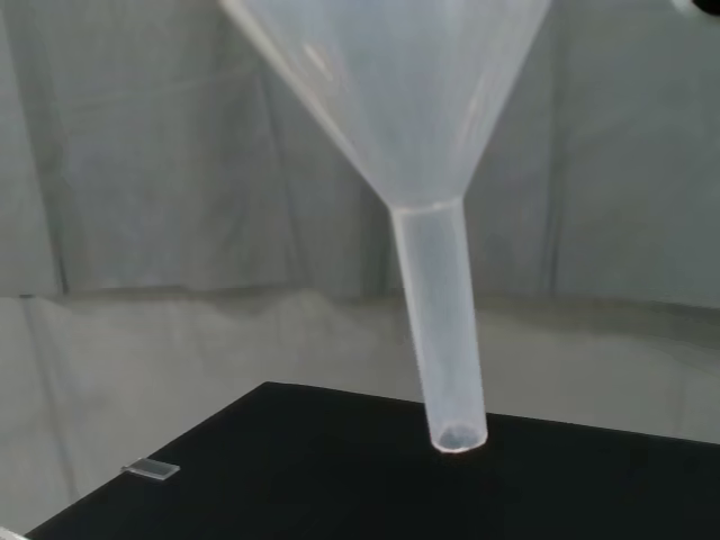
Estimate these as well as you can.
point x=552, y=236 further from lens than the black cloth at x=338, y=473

yes

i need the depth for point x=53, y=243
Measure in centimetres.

around 139.0 cm

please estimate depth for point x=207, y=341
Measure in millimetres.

around 1412 mm

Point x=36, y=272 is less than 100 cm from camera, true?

no

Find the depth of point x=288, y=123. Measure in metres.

around 1.088 m

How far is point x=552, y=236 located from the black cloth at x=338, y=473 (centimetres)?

around 50.1 cm

